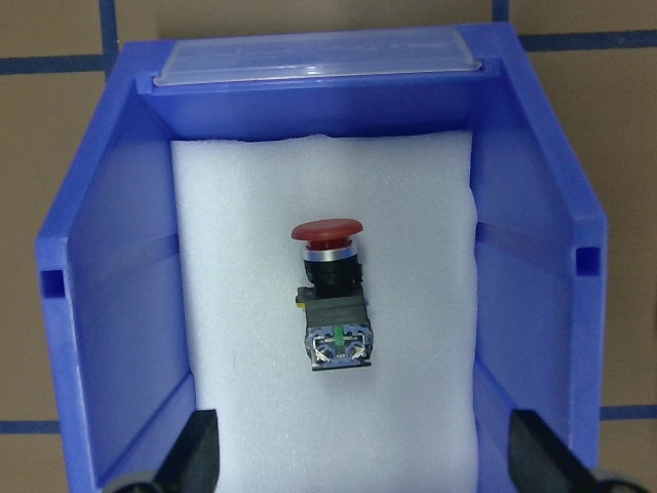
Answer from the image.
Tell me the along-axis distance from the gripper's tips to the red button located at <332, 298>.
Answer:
Approx. 9.2 centimeters.
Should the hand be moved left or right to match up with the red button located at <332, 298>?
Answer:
Left, that's it.
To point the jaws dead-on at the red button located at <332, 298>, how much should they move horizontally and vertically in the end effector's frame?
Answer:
You'd move 1.3 centimeters left and 2.1 centimeters up.
